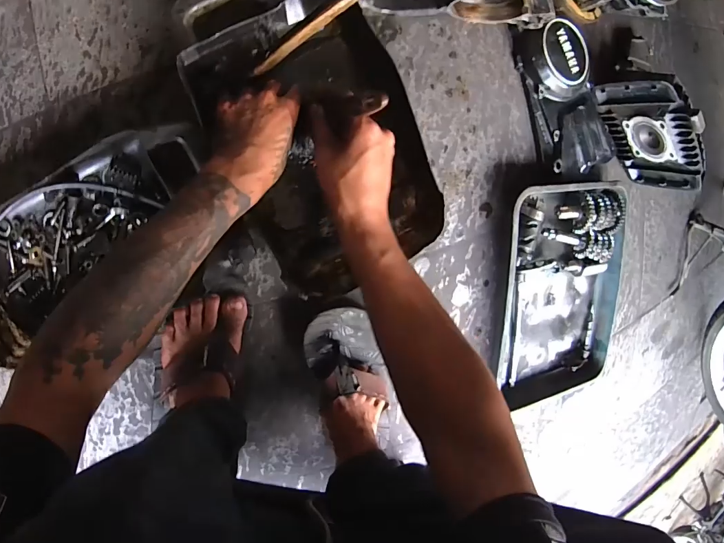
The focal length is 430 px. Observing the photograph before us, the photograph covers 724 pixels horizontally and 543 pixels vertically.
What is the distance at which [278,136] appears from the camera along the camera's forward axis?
348mm

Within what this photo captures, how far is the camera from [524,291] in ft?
2.039

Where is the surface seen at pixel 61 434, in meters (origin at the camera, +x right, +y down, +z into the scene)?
(-0.178, 0.106, 0.199)

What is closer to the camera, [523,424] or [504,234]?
[504,234]

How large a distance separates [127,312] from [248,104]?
0.684ft

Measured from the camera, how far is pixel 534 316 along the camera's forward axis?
25.39 inches

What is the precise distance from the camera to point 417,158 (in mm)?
420

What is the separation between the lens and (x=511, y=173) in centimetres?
55.9

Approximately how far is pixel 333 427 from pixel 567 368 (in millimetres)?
446

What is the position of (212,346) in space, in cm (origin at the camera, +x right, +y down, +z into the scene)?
(-16.3, 8.5, 44.6)

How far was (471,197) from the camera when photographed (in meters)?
0.549

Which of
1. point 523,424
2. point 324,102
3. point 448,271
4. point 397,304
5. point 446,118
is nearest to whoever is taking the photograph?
point 397,304

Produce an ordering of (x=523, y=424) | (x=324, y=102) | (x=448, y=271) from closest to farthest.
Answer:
(x=324, y=102), (x=448, y=271), (x=523, y=424)

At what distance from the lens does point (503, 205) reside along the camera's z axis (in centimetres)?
56.9

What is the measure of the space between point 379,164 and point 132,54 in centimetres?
29.4

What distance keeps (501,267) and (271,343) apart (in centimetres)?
33.7

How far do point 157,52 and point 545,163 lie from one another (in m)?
0.526

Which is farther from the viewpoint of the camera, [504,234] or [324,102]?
[504,234]

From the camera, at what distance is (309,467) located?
598mm

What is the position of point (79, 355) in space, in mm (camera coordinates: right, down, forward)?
(-174, 56, 220)

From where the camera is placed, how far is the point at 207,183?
0.308 metres

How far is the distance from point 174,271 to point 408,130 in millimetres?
261

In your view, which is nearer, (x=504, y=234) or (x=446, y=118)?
(x=446, y=118)
